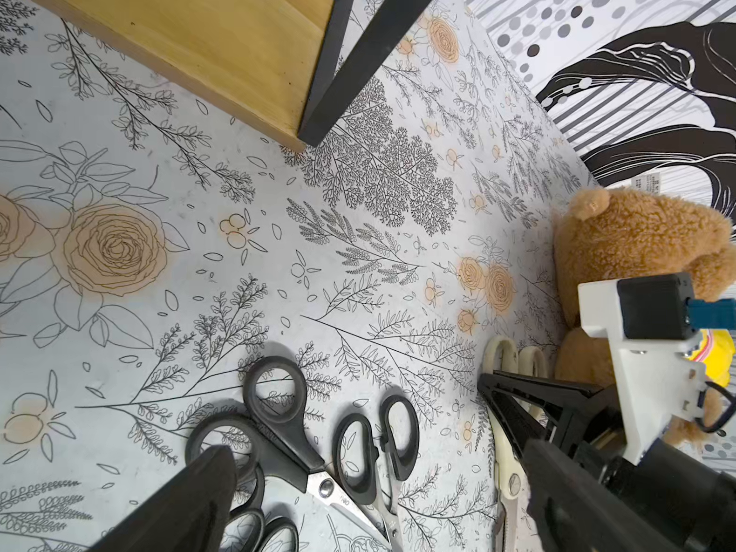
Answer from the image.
Question: Is pixel (193, 84) farther from the camera than pixel (93, 234), or is it the other way around?
A: pixel (93, 234)
B: pixel (193, 84)
Answer: B

Question: which is deeper pixel (183, 113) or pixel (493, 209)
A: pixel (183, 113)
B: pixel (493, 209)
Answer: B

Question: How far away does pixel (282, 419) sit from the point where this was shot?
A: 51.2 centimeters
B: 35.3 centimeters
C: 24.3 centimeters
D: 16.7 centimeters
Answer: D

Question: Looking at this photo, is pixel (40, 505) or pixel (544, 247) farther from where the picture was taken?
A: pixel (544, 247)
B: pixel (40, 505)
Answer: A

Question: I want to know how far pixel (282, 419) is from pixel (493, 209).
A: 17.3 centimeters
B: 25.3 centimeters
Answer: B

